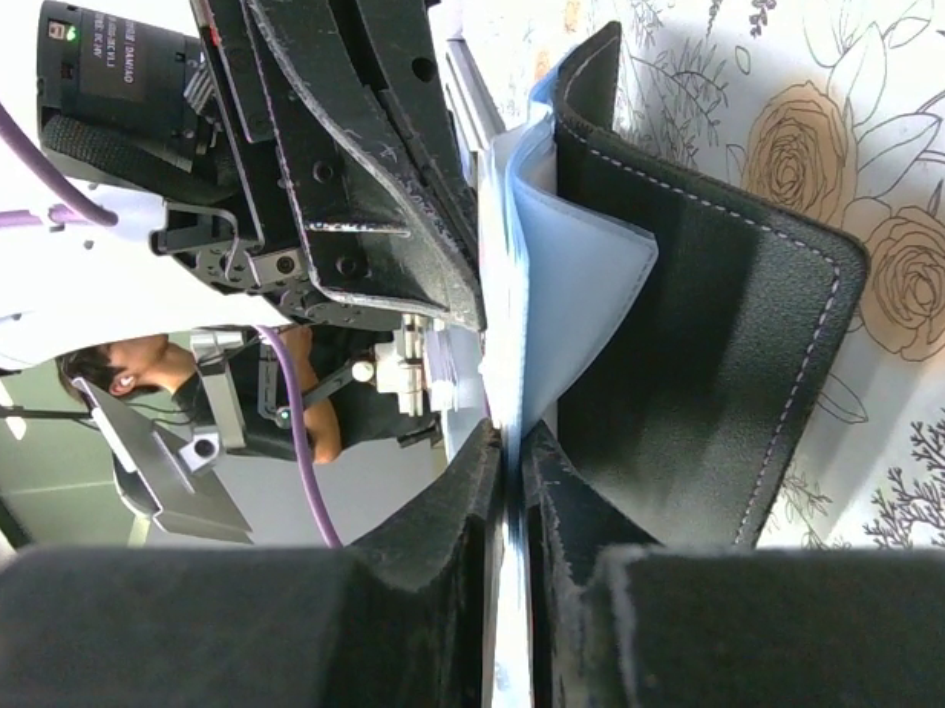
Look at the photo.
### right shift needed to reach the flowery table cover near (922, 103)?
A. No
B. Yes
B. Yes

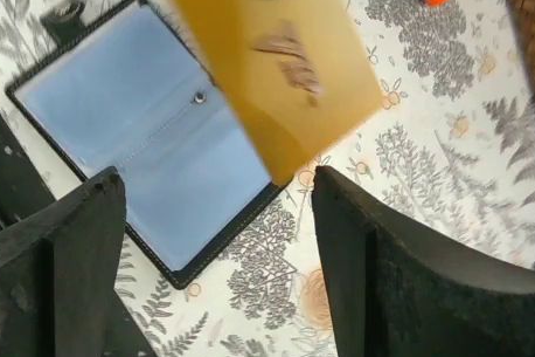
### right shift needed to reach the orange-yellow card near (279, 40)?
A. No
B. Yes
B. Yes

